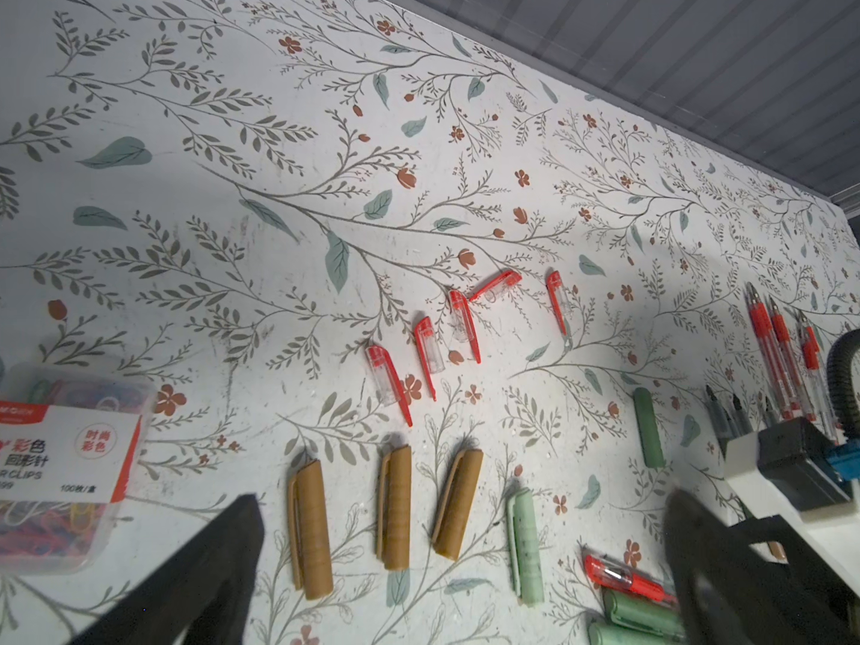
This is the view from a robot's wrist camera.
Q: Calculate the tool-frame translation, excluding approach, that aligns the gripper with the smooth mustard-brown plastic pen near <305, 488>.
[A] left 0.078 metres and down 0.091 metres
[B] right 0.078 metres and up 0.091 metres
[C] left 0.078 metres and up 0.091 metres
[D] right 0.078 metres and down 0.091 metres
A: A
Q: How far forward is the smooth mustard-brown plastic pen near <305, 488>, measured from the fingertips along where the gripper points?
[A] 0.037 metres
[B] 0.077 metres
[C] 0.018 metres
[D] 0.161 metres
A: B
